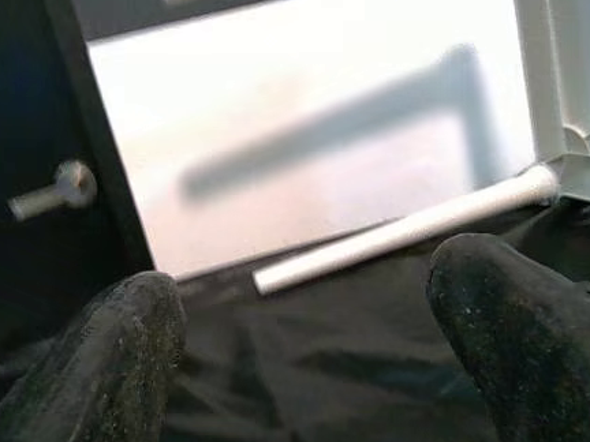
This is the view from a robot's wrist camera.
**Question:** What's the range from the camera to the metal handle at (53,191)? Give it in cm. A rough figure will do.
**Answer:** 78 cm.

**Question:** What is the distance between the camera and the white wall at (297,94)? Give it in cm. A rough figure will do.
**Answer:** 74 cm.

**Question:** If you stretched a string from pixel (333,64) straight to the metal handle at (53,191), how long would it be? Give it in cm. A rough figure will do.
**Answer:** 43 cm.

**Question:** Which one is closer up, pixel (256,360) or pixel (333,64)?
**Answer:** Pixel (256,360).

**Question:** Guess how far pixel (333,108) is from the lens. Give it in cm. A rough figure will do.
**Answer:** 76 cm.

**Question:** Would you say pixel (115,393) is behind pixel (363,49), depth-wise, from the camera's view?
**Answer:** No.

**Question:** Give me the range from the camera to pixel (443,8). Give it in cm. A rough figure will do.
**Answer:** 75 cm.

